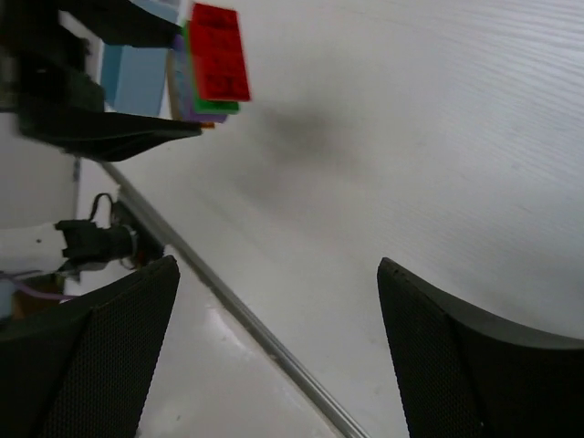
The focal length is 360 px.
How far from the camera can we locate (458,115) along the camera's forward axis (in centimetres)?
29.5

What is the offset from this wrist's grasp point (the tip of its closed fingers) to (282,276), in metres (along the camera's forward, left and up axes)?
(0.304, 0.006, -0.050)

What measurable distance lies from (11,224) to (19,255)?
44.5 cm

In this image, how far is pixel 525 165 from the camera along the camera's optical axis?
10.56 inches

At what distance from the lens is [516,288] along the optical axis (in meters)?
0.281

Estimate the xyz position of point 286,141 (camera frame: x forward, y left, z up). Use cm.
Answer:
(42.2, 0.7, 9.7)

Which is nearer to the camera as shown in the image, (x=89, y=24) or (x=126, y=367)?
(x=126, y=367)

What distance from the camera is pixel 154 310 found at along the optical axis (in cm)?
12.4

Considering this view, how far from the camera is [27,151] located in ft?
2.580

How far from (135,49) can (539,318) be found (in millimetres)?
585

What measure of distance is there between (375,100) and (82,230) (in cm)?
51.5

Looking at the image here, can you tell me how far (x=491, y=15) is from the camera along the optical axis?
27.1 cm

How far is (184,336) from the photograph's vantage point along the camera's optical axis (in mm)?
625

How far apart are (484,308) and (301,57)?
0.312m

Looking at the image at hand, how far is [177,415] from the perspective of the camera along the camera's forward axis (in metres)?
0.683

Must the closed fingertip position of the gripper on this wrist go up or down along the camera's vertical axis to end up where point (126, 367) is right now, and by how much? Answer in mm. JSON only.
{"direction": "down", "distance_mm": 25}

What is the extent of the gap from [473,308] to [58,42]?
279mm

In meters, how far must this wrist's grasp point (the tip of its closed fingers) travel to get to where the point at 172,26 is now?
0.212

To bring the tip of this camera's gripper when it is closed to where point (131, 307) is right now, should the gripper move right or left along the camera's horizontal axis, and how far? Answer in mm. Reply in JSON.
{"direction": "left", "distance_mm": 42}

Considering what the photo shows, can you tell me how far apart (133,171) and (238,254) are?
328mm

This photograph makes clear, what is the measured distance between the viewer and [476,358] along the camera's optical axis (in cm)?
6.9

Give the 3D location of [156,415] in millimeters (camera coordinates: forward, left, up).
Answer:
(748, 287, -404)

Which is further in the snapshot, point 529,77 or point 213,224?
point 213,224

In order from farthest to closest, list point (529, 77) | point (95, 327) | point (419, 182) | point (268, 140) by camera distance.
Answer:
point (268, 140), point (419, 182), point (529, 77), point (95, 327)

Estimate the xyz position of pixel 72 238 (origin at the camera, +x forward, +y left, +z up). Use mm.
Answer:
(574, 356, -23)

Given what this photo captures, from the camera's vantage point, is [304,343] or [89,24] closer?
[89,24]

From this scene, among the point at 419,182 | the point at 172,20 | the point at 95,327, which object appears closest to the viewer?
the point at 95,327
